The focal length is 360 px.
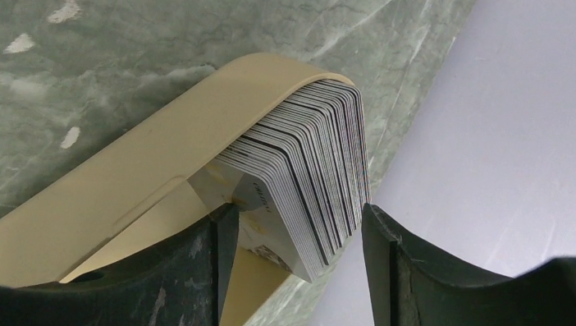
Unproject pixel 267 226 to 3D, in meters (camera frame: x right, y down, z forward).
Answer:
(-0.008, 0.026, 0.148)

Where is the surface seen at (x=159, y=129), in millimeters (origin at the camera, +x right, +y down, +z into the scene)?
(-43, -11, 124)

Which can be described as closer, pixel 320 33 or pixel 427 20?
pixel 320 33

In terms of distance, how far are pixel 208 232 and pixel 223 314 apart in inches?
3.27

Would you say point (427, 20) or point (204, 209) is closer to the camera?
point (204, 209)

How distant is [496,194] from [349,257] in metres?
0.16

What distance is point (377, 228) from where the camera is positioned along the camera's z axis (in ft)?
0.34

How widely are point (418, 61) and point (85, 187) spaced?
0.24 meters

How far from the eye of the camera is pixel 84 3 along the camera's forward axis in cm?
10.9

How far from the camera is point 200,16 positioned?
0.14 meters

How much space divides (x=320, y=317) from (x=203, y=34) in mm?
345

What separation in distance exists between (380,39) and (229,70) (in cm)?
12.5

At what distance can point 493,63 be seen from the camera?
341mm

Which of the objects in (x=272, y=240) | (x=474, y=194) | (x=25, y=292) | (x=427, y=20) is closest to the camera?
(x=25, y=292)

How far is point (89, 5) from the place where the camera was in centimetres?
11.0

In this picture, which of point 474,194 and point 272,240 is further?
point 474,194

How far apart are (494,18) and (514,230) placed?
0.21 meters

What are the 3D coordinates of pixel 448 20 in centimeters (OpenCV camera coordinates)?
(13.1, -11.6, 28.1)

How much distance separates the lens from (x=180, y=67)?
0.14m

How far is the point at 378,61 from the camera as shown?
0.769 feet

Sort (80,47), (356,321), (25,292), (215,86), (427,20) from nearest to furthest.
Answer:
(25,292)
(80,47)
(215,86)
(427,20)
(356,321)

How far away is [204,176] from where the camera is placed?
143 millimetres

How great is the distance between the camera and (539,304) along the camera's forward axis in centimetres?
3.5
